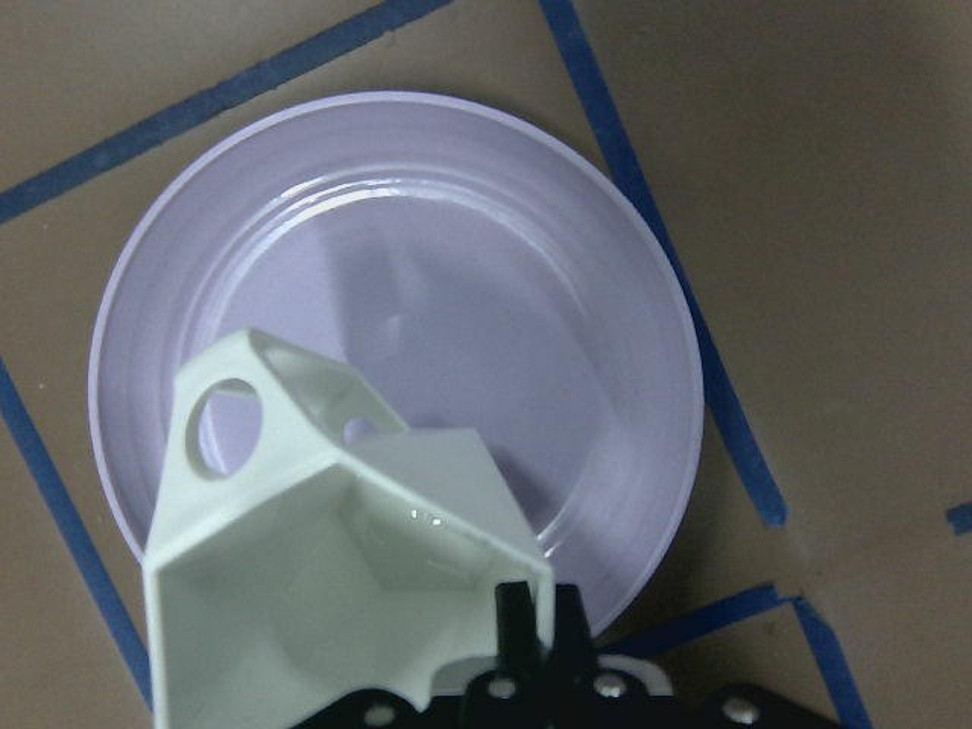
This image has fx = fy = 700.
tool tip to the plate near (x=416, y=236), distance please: Around 14 centimetres to the plate.
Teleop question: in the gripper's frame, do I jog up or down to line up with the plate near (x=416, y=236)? Go up.
